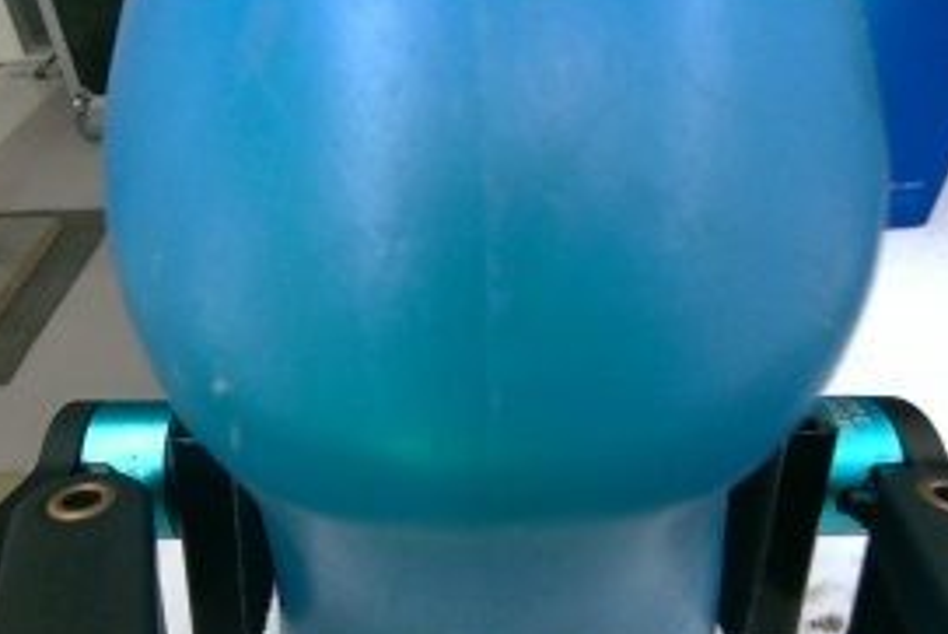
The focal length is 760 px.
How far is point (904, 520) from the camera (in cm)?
6.6
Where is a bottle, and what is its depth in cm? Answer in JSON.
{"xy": [487, 211], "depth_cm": 4.6}
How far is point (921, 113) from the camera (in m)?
0.365
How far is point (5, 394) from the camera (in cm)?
134.8
